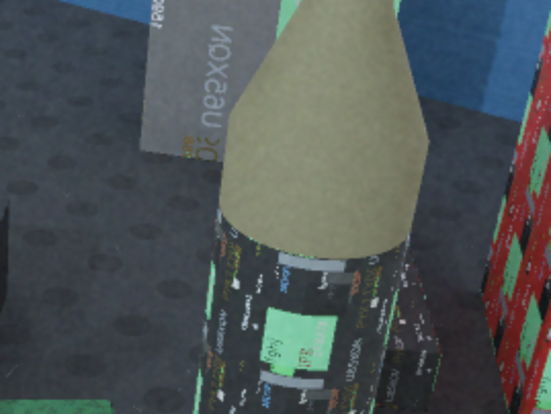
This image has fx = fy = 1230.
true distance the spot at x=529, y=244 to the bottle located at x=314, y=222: 228 millimetres.
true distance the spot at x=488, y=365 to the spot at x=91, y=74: 440 millimetres.
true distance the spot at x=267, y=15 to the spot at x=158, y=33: 74 millimetres.
